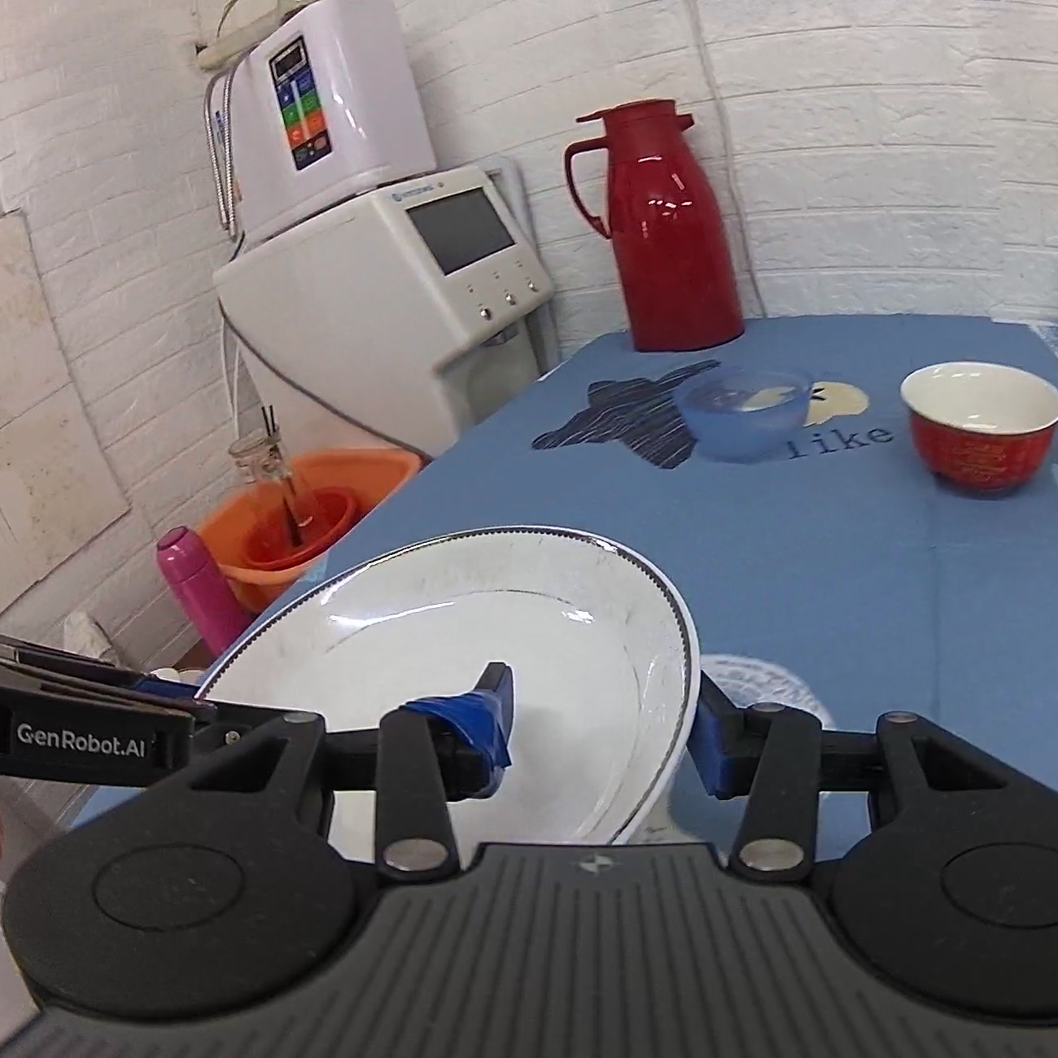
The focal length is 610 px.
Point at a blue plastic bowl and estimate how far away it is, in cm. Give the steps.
Pixel: (744, 420)
Edge pixels: (680, 411), (806, 417)
Size in pixels = sqrt((806 - 680)^2 + (417 - 411)^2) = 126 px
Real size: about 8.6 cm
Depth = focal length * real size / size in pixels = 610 * 8.6 / 126 = 41.6 cm
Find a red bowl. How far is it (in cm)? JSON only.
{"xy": [992, 442], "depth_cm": 27.4}
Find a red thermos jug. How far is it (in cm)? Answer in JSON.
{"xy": [666, 225], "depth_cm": 60.0}
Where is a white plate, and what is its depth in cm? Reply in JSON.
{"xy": [590, 626], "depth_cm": 16.3}
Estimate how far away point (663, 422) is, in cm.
49.7
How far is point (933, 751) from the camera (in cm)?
7.3
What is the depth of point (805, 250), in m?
0.65
